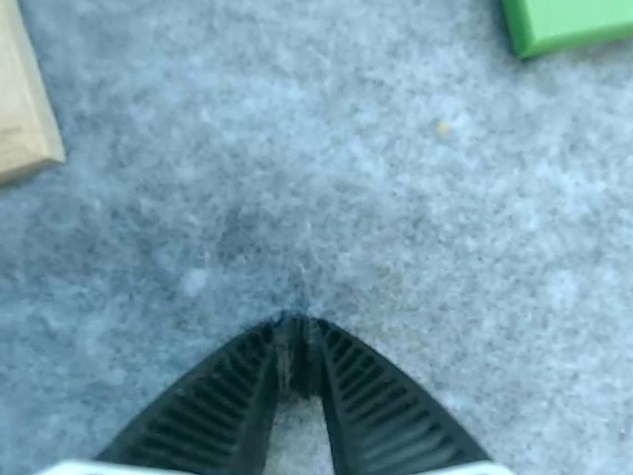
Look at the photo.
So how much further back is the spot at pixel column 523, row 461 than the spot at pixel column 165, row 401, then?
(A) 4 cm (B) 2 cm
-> (A)
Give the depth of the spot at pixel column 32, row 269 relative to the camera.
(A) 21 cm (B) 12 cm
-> (B)
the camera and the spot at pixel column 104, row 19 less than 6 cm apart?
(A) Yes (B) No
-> (B)
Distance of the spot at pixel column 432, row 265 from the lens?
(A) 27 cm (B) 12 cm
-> (B)
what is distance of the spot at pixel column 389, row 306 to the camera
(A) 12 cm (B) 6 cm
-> (A)
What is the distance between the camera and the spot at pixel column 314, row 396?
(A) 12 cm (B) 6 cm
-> (A)
